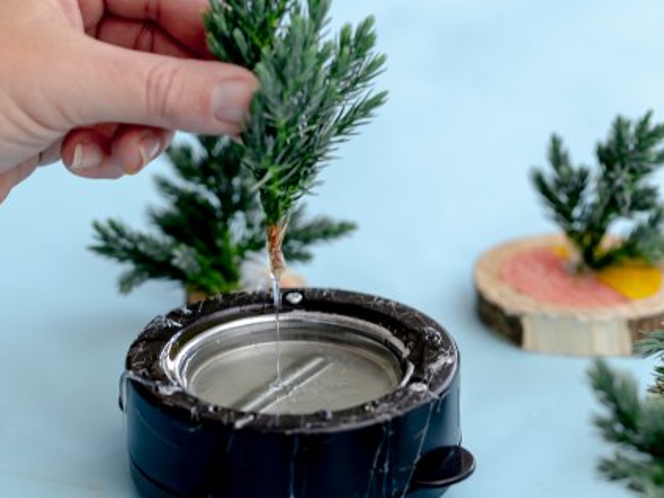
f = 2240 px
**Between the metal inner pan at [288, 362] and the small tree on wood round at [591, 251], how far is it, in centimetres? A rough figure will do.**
approx. 16 centimetres

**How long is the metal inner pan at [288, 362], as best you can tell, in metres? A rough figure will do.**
approx. 0.08 metres

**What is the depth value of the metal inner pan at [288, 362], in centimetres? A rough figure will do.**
approx. 71 centimetres

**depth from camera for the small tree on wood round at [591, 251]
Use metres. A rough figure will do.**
approx. 0.82 metres

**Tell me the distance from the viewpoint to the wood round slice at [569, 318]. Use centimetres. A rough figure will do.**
approx. 79 centimetres

